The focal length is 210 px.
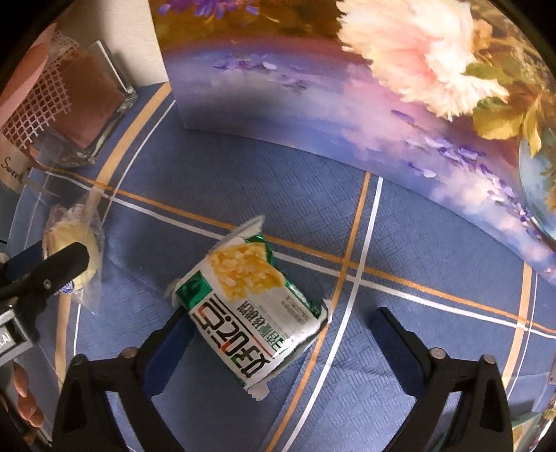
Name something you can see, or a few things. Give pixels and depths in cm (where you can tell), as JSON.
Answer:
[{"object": "blue tablecloth", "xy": [243, 181], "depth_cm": 13.4}, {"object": "flower painting", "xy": [382, 87], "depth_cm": 7.5}, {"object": "ribbon", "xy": [66, 104]}]

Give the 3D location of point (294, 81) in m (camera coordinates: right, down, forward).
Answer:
(0.007, -0.088, 0.090)

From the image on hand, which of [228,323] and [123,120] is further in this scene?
[123,120]

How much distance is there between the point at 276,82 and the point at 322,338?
146 mm

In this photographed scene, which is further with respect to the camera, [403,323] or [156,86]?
[156,86]

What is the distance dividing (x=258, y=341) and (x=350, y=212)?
90mm

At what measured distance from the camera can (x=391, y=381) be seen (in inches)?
3.95

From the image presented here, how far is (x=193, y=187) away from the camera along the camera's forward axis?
5.35 inches

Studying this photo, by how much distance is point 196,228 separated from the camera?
0.13 metres

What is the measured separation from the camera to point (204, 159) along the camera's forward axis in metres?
0.14

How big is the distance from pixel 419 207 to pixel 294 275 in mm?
99

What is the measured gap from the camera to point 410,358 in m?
0.06

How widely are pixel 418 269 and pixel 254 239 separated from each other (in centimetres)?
10.3

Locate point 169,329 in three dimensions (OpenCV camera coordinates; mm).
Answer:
(-49, 37, 79)

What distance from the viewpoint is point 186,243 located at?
0.13m

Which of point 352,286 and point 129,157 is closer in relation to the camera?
point 352,286

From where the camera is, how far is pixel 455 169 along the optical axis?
0.09 m

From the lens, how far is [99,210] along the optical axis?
0.14 meters
